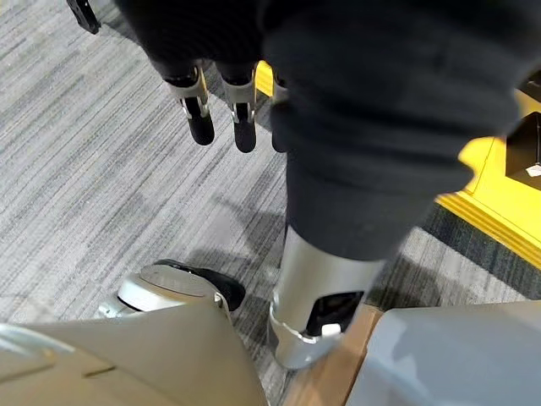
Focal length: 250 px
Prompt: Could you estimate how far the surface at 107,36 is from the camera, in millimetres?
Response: I'd say 693 millimetres.

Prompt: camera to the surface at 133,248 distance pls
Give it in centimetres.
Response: It's 55.6 centimetres away.

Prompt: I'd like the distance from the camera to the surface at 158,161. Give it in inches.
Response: I'd estimate 24.1 inches.

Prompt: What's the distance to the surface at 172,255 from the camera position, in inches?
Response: 22.3 inches or so.

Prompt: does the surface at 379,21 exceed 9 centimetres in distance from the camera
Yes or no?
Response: no

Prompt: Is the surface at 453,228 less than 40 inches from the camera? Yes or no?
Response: yes

